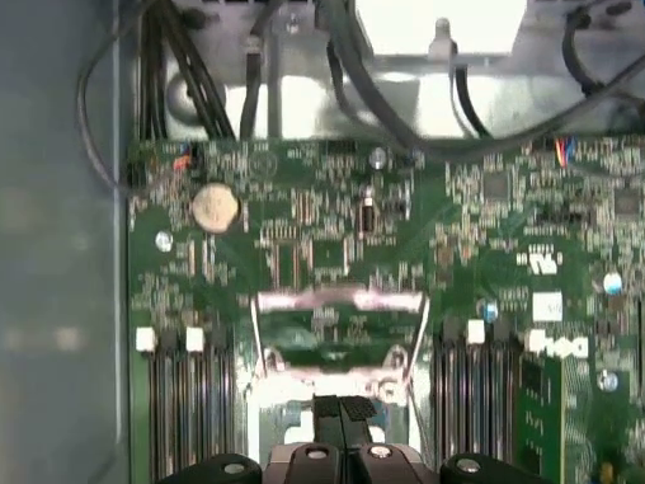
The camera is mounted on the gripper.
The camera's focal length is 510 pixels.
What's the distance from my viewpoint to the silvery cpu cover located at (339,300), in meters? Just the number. 0.22
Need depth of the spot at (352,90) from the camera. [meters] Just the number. 0.23
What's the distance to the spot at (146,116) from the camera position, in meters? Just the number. 0.23
